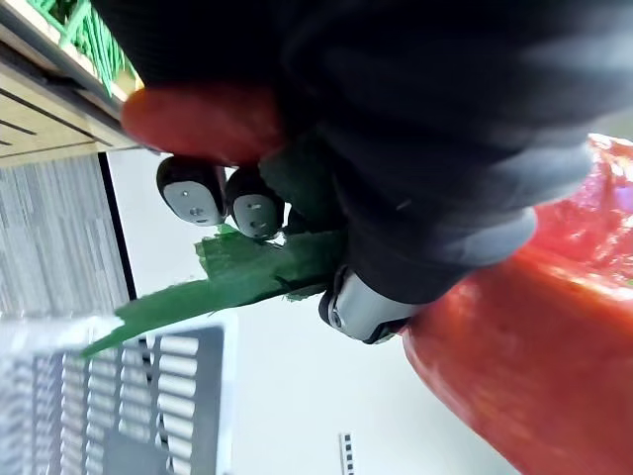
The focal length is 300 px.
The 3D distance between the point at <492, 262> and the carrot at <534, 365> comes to 1.1 inches.
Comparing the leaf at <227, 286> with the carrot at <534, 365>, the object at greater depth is the leaf.
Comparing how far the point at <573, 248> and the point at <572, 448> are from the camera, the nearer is the point at <572, 448>.
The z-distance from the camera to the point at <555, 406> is 2.8 inches.
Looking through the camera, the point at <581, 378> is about 2.7 inches away.
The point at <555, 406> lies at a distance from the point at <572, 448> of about 0.4 inches.
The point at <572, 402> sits 2.7 inches from the camera.
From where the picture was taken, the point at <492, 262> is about 3.0 inches away.
